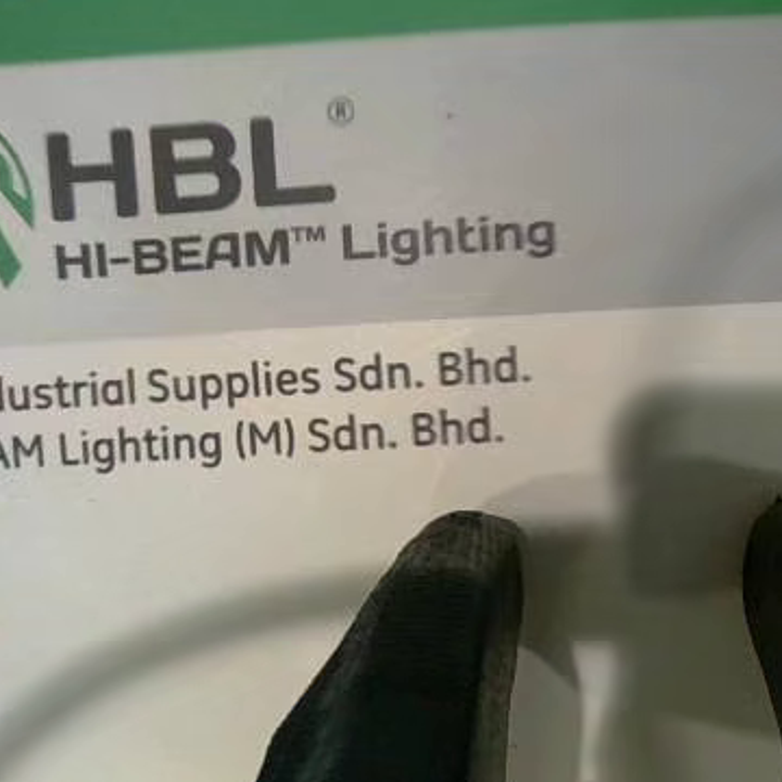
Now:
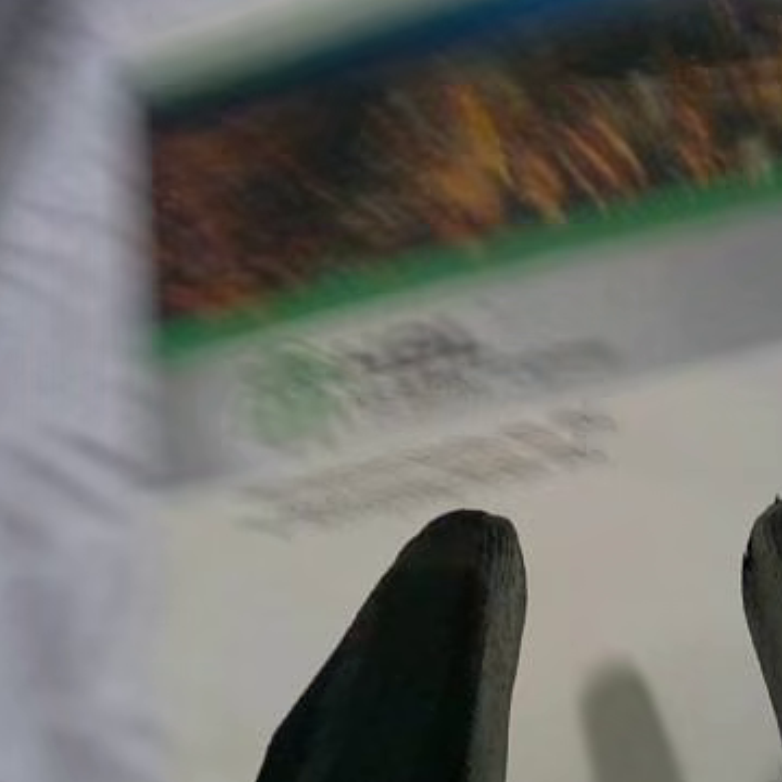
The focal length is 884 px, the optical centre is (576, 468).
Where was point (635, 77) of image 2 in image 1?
out of view
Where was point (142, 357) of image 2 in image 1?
out of view
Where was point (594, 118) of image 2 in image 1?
out of view
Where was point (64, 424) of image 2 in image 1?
out of view
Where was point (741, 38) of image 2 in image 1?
out of view
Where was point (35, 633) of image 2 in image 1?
out of view
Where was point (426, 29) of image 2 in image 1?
out of view
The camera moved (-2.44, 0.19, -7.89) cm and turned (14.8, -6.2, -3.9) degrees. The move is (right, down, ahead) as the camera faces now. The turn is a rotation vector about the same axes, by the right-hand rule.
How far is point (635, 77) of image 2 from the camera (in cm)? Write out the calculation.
Match in image 1: out of view, so can't triangulate
Depth by eye: about 18.8 cm
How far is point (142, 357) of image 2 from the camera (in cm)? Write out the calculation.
Match in image 1: out of view, so can't triangulate
Depth by eye: about 19.3 cm
